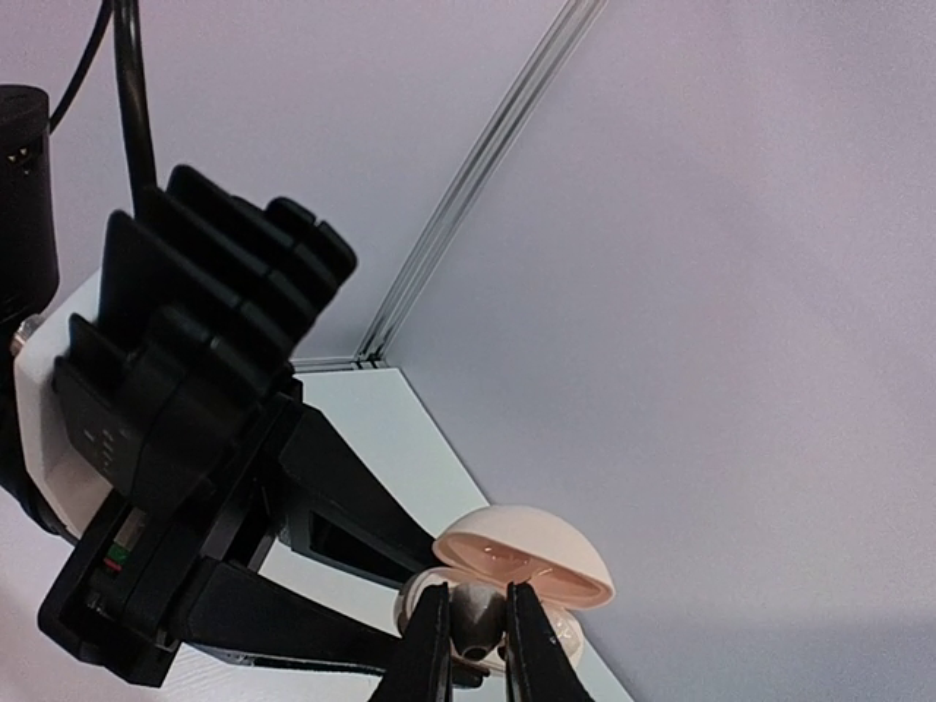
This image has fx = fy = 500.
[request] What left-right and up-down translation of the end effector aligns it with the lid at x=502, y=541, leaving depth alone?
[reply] right by 0.6 cm, up by 0.4 cm
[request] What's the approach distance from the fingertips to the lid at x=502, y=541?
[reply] 1.5 cm
